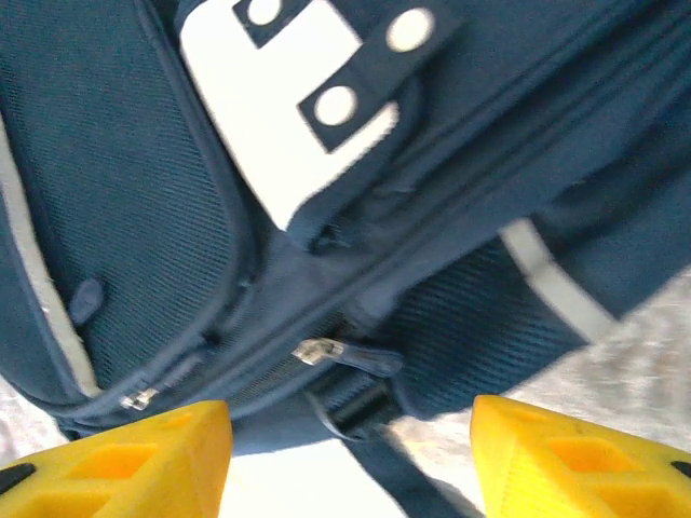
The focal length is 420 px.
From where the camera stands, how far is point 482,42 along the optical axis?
5.13 inches

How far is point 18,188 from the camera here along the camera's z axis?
225mm

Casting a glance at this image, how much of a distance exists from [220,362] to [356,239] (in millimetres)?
80

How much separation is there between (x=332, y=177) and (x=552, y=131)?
0.233 ft

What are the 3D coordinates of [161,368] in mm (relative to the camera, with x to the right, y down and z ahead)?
(-76, 45, 171)

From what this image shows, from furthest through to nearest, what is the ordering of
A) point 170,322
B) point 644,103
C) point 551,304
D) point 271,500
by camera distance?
point 271,500, point 170,322, point 551,304, point 644,103

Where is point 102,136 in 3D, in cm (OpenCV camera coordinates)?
(-11.8, -5.9, 20.1)

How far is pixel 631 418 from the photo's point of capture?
19.1 centimetres

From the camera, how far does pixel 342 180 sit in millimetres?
141

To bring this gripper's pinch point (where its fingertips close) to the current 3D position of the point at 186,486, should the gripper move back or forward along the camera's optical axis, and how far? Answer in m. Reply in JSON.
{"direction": "back", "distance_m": 0.022}

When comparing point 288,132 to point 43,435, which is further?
point 43,435

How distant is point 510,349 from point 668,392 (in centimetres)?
9.0

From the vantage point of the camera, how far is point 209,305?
16.5 centimetres

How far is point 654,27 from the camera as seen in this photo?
122 millimetres

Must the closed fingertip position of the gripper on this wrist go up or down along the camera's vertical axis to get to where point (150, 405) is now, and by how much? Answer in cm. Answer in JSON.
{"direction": "down", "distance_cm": 2.8}

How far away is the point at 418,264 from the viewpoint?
14.9cm

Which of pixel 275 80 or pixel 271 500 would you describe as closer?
pixel 275 80

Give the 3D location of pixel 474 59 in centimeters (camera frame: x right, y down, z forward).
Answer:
(4.0, -6.2, 13.1)

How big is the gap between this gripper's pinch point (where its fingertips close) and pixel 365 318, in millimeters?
68

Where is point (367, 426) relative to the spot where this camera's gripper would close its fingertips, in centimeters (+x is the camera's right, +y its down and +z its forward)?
(0.8, 3.6, 8.6)

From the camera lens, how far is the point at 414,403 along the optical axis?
17.4cm

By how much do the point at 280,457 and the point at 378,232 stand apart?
20.8 cm

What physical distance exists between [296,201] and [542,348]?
0.103 meters

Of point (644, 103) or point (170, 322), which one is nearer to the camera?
point (644, 103)

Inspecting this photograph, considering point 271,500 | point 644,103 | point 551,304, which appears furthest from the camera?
point 271,500

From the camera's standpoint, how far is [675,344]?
18.3cm

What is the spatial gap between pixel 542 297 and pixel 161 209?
157 mm
